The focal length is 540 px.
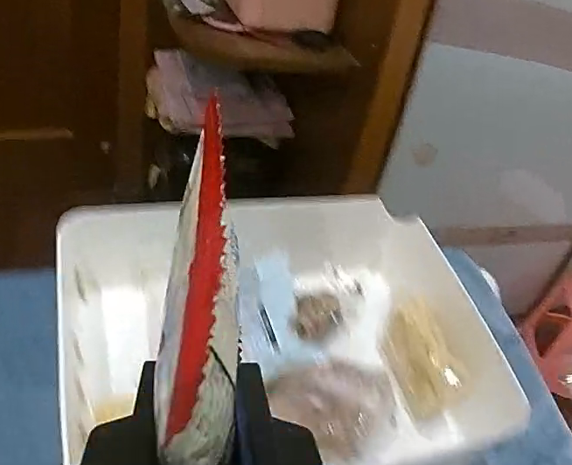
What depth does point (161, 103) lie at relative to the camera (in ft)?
3.670

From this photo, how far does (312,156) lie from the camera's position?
3.538ft

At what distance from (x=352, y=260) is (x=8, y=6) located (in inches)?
44.23

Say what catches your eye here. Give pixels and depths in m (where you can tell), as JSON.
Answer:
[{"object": "white bin", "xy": [475, 370], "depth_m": 0.402}, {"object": "flat red-edged packet", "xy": [199, 317]}]

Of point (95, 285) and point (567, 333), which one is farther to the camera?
point (567, 333)

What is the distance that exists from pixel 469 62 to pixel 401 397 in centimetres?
64.9

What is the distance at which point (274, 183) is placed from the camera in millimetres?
1219

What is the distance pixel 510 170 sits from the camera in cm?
108.6

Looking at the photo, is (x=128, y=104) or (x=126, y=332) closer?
(x=126, y=332)

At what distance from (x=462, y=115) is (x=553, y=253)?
0.649 meters

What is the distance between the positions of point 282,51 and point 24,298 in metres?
0.599

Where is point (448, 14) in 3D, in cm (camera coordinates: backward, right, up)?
(-79.2, 27.2, 34.6)

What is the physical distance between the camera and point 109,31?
1.265 m

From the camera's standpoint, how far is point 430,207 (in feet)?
3.580

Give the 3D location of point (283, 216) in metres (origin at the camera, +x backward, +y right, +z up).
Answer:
(-0.465, -0.002, 0.014)

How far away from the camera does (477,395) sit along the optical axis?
1.308 feet

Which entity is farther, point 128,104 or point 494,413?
point 128,104

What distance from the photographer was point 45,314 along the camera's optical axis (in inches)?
16.65
